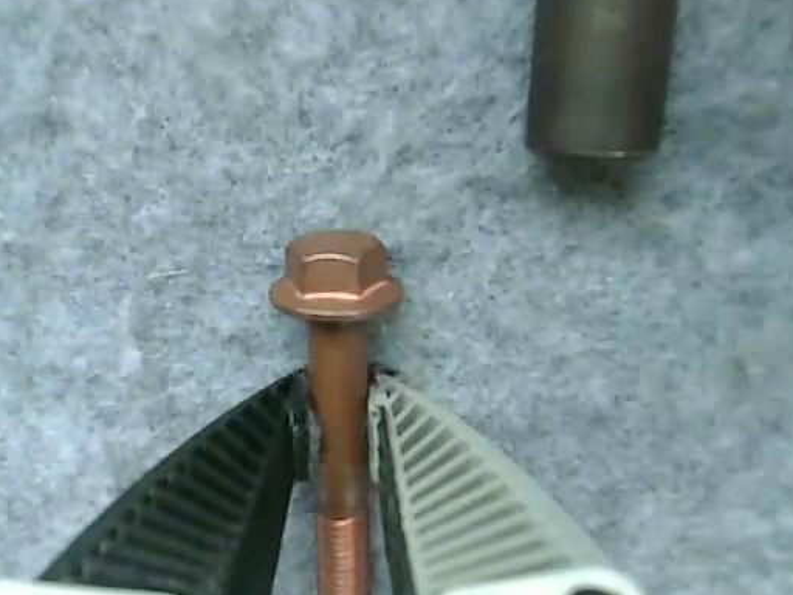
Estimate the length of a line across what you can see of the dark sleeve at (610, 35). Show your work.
Physical size ≈ 1.7 cm
Opposite edges: (533, 29), (673, 41)
Size in pixels = √((673 − 533)² + (41 − 29)²) = 141 px
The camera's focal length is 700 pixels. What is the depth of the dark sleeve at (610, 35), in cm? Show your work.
Depth = focal length × physical size / size in pixels = 700 × 1.7 / 141 = 8.4 cm
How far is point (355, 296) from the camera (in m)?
0.099
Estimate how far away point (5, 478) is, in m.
0.130
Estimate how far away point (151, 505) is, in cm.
9.2
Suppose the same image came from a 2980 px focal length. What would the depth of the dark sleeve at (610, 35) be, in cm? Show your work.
Depth = focal length × physical size / size in pixels = 2980 × 1.7 / 141 = 35.9 cm
